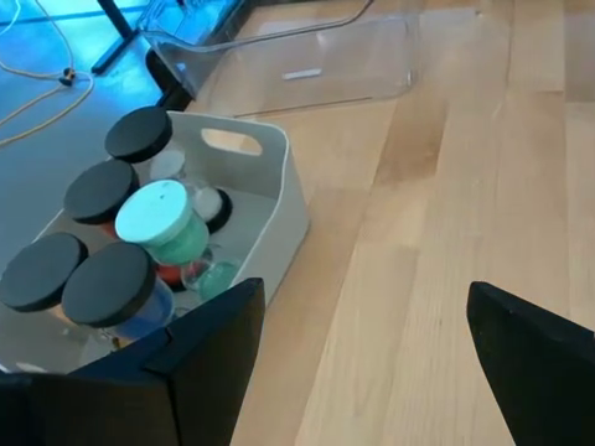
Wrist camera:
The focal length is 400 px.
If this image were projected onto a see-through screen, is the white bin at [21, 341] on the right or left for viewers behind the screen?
right

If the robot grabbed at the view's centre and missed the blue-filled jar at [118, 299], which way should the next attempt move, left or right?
left

